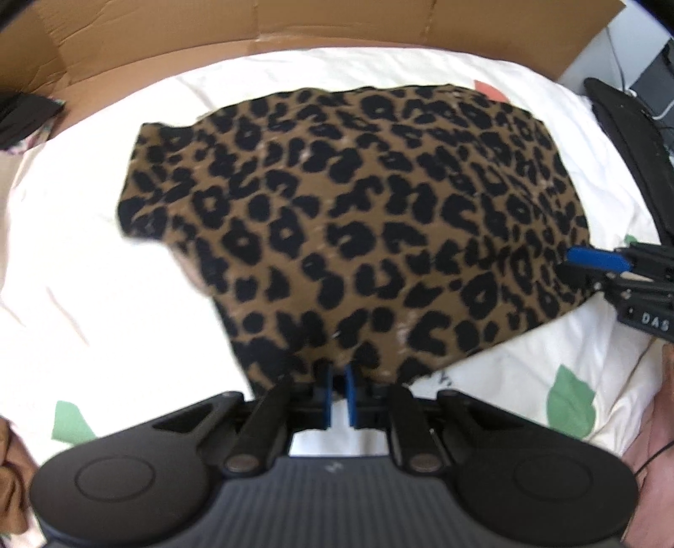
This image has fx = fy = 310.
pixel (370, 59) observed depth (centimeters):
24.6
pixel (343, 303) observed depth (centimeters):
15.1
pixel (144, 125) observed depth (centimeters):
18.1
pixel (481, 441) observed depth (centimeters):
6.2
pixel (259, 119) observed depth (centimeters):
18.1
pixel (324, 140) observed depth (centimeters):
16.4
